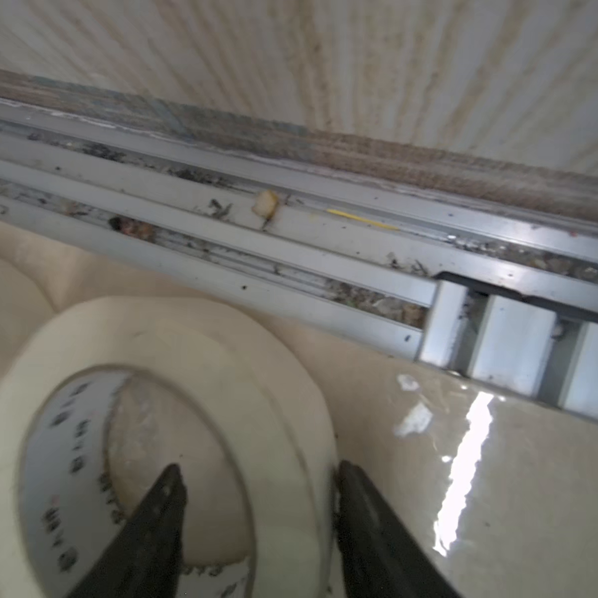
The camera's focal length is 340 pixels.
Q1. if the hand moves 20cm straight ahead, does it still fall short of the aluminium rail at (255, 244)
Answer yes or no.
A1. no

